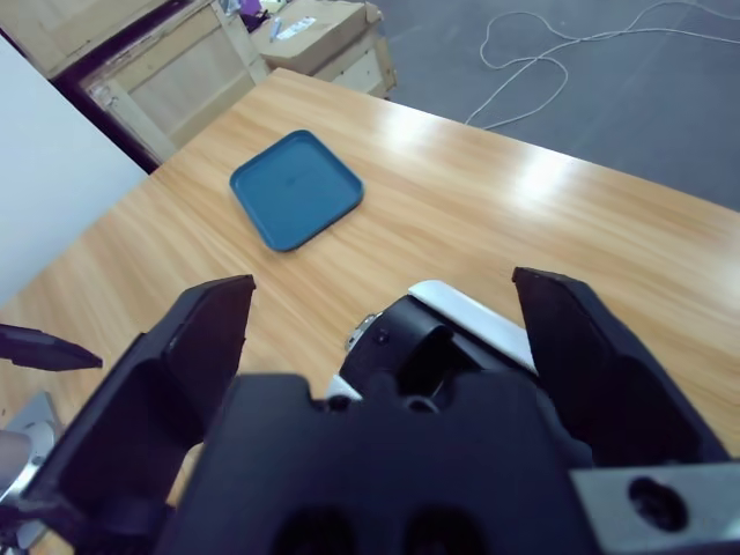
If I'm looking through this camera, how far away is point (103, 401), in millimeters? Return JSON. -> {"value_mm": 65}
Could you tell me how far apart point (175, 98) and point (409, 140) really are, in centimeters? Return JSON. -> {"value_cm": 69.4}
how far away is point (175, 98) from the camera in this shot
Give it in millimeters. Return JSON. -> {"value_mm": 859}
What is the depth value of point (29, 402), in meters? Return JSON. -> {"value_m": 0.472}
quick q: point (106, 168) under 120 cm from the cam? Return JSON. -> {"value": true}
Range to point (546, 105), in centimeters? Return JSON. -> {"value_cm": 154.4}
